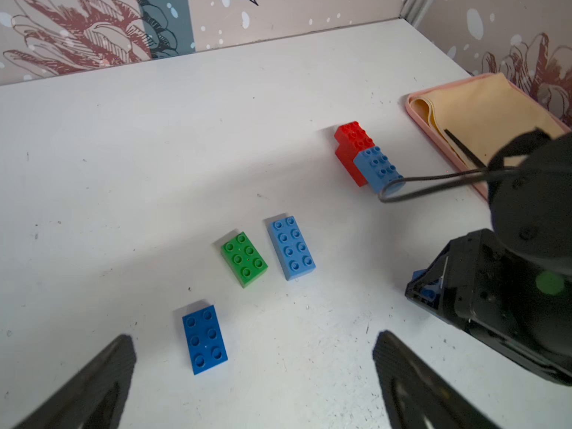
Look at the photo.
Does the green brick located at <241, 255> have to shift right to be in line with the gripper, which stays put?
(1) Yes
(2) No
1
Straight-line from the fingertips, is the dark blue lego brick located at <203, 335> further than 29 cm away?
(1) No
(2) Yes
1
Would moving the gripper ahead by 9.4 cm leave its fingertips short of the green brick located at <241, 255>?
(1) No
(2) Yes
2
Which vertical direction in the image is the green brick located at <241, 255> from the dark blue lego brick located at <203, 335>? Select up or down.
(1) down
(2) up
2
